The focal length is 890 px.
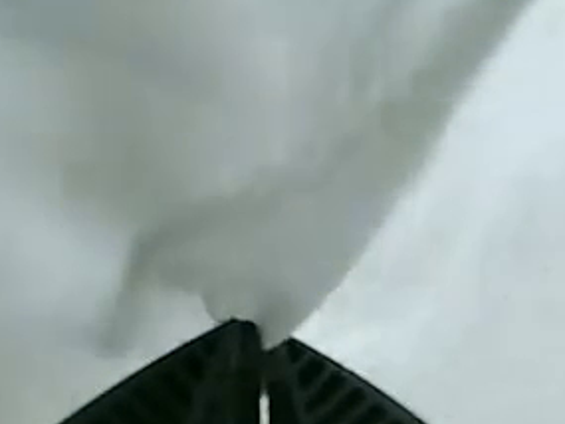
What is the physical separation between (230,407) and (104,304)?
6.1 centimetres

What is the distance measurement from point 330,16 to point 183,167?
0.04 m

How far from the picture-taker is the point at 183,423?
0.362 ft

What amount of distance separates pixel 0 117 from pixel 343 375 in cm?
8.3

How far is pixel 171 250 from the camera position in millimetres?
171

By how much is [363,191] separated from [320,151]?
0.01 m

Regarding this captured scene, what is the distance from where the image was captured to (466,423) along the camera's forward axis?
0.594 ft

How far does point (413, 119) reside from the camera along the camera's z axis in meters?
0.16

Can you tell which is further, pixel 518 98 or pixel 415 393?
pixel 415 393

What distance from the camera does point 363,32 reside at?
0.500 ft

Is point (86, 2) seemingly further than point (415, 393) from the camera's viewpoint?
No

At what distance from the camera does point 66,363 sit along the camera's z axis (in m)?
0.18

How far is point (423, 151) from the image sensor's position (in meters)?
0.16

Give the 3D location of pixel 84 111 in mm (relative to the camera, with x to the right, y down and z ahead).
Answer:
(-35, -18, 162)

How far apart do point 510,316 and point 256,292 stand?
49mm

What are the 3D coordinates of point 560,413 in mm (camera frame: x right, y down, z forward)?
(56, 41, 179)

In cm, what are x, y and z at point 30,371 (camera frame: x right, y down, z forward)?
(-5.1, 3.3, 18.3)

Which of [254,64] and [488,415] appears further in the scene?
[488,415]

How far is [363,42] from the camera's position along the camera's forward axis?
15.3 centimetres

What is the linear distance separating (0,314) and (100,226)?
0.03 meters

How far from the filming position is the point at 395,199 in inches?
6.43
